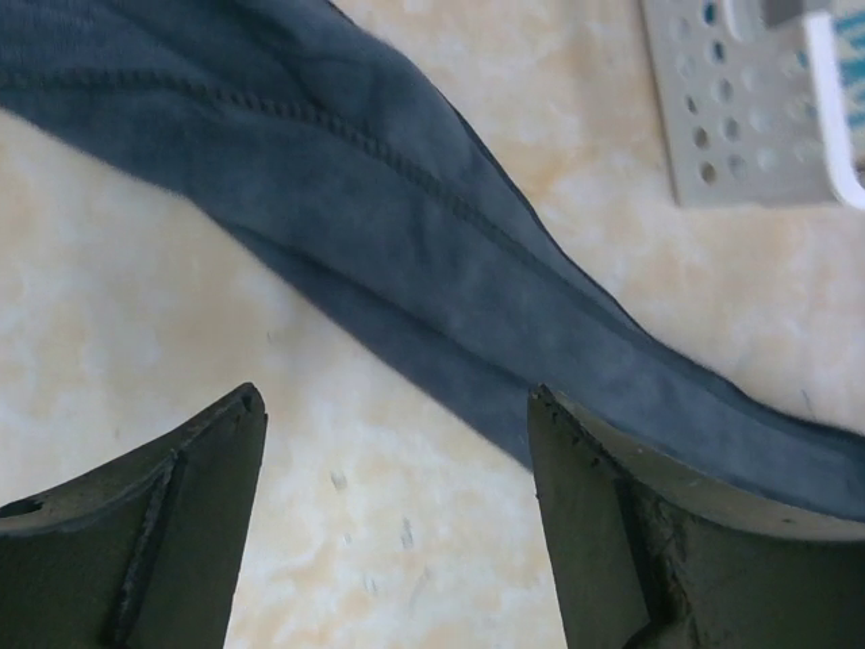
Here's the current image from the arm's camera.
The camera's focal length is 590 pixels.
Lining my fingers up with the cloth at (x=239, y=100) takes a sideways move of 55 mm left.
Lining my fingers up with the white basket at (x=757, y=131) takes a sideways move of 131 mm right.
The white basket at (x=757, y=131) is at a depth of 209 mm.
